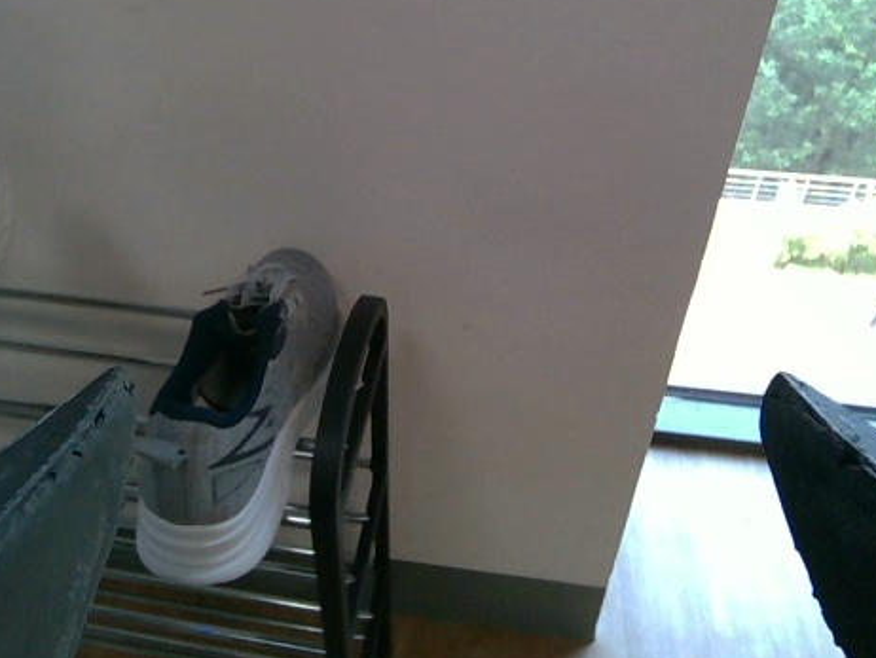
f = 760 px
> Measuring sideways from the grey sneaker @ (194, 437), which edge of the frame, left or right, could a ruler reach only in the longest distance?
right
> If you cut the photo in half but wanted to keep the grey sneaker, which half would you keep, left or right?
left
